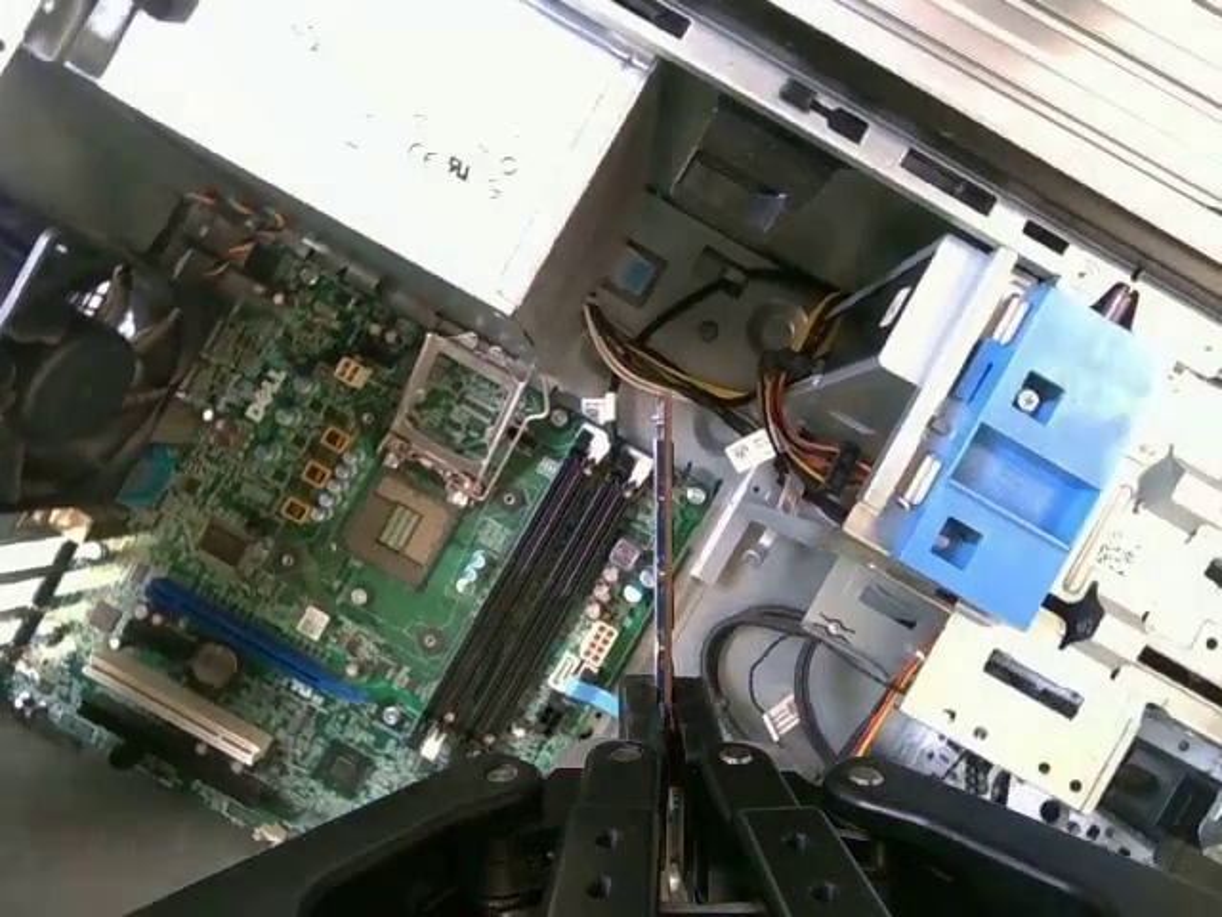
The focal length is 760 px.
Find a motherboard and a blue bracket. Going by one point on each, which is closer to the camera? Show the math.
Motherboard: pixel (371, 574), depth: about 34.8 cm
Blue bracket: pixel (1028, 447), depth: about 19.5 cm
Compare the depths: 19.5 < 34.8
Closer to the camera: blue bracket
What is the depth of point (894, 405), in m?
0.236
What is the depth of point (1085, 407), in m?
0.195
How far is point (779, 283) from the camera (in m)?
0.358
